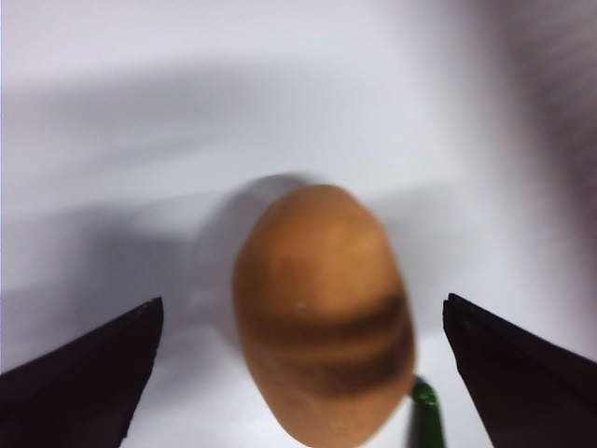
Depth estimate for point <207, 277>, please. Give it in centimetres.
19.4 cm

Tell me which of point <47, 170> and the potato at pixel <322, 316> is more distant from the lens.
point <47, 170>

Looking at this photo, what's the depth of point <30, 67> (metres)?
0.191 m

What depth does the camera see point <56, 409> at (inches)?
2.8 in

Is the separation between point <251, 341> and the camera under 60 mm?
no

